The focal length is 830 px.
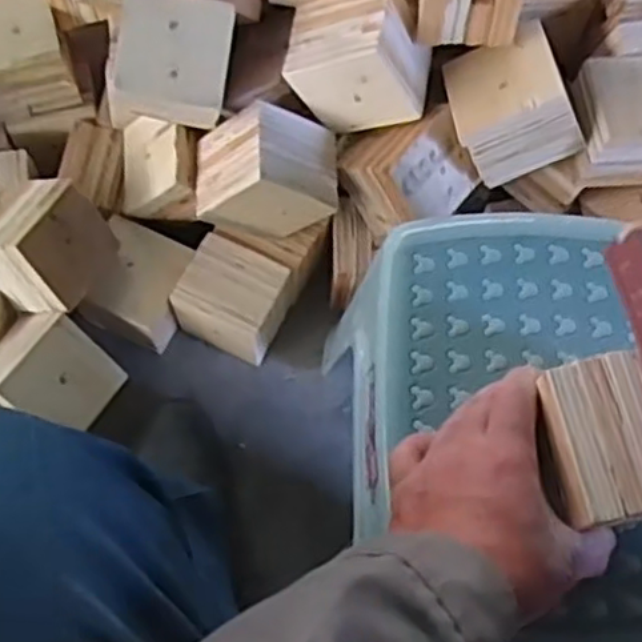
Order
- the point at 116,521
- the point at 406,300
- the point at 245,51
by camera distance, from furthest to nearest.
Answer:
the point at 245,51 → the point at 406,300 → the point at 116,521

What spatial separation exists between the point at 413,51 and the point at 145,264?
331mm

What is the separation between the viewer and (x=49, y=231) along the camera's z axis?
760 mm

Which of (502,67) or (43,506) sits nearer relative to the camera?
(43,506)

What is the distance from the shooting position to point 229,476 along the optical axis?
0.809 m

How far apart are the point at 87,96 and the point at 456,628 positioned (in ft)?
2.383

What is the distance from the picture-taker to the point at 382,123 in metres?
0.765

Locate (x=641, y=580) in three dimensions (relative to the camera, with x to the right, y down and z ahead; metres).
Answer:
(0.195, 0.158, 0.507)

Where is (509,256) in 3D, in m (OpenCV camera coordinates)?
(0.132, -0.045, 0.585)

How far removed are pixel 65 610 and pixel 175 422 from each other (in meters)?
0.518

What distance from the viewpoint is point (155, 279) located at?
829 millimetres

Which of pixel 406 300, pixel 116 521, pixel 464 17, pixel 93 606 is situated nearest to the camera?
pixel 93 606

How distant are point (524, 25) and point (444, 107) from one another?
0.315ft

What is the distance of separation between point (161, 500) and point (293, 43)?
0.465 m

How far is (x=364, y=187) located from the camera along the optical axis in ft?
2.514

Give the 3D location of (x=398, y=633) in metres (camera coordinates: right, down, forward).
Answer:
(0.033, 0.132, 0.350)

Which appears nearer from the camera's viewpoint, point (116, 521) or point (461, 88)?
point (116, 521)

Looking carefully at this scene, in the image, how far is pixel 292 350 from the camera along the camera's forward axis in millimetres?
898

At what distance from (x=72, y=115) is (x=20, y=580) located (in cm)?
69.4

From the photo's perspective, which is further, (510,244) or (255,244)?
(255,244)

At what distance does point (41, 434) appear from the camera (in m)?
0.333

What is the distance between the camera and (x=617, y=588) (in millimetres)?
505

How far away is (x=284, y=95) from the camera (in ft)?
2.475
